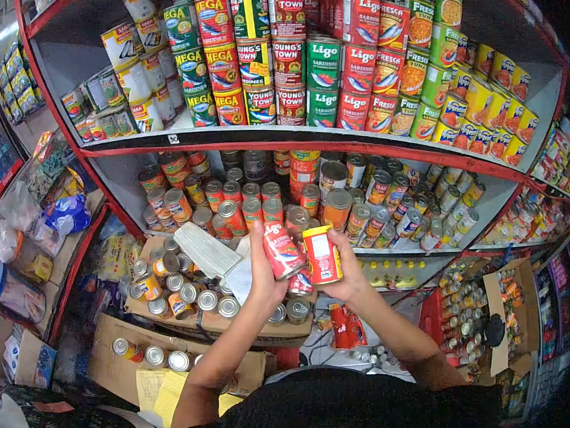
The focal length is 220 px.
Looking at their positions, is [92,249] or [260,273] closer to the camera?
[260,273]

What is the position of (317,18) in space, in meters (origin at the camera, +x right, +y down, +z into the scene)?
(0.088, -0.433, 0.353)

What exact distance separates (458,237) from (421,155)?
19.01 inches

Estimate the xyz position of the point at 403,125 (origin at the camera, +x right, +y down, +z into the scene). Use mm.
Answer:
(224, -161, 349)

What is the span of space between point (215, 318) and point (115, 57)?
598 millimetres

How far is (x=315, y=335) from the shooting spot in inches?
48.53

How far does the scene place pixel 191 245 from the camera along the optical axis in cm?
56.8

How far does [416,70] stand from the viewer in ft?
0.858

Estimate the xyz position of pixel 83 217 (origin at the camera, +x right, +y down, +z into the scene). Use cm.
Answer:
(-55.3, 1.1, 42.8)

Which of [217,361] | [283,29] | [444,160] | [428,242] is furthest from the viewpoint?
[428,242]

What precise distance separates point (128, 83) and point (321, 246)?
43.9 centimetres

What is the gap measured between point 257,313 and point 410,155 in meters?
0.388

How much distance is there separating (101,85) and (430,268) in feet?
4.360

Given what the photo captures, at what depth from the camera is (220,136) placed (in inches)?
14.95

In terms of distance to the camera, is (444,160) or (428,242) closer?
(444,160)

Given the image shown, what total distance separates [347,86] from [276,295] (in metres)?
0.336

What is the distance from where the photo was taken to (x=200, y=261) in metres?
0.538

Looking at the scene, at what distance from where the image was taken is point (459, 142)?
336 mm

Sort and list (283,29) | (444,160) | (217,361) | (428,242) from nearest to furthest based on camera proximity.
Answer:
(283,29) < (217,361) < (444,160) < (428,242)

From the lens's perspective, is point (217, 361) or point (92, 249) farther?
point (92, 249)

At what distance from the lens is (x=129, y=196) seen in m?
0.586

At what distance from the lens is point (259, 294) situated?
0.310 metres

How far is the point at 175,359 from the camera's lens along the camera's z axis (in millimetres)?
384
